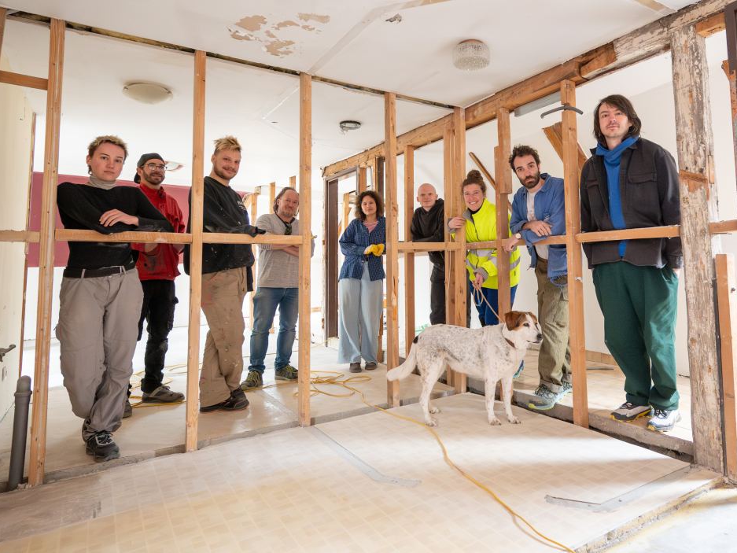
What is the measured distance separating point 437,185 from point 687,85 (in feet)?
11.6

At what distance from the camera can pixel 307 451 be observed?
2.16 m

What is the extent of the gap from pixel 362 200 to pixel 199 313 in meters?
1.98

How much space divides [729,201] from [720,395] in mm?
2072

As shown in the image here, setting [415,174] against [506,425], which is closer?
[506,425]

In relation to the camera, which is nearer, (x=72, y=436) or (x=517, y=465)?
(x=517, y=465)

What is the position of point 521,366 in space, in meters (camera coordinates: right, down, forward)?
(1.16, 0.68, 3.17)

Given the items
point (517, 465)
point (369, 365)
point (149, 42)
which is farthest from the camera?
point (369, 365)

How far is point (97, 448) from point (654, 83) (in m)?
4.23

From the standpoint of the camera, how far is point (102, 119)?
3600 mm

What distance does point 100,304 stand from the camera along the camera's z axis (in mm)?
2051

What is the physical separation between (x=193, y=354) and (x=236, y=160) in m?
1.22

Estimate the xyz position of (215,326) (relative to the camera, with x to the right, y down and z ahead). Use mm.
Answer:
(-960, 310, 2671)

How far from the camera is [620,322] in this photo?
2342mm

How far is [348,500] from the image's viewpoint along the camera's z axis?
5.48 feet

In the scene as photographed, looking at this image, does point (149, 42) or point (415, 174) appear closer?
point (149, 42)

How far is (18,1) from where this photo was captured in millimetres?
1924

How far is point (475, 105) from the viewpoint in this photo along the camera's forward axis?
323 cm

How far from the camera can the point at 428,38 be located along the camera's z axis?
230 cm

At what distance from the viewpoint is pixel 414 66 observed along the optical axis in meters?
2.62

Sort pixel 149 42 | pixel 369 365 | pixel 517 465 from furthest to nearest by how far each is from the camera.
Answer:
1. pixel 369 365
2. pixel 149 42
3. pixel 517 465

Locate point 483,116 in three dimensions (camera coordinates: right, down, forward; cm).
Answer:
(86, -120, 316)

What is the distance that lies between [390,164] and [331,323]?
2680 mm
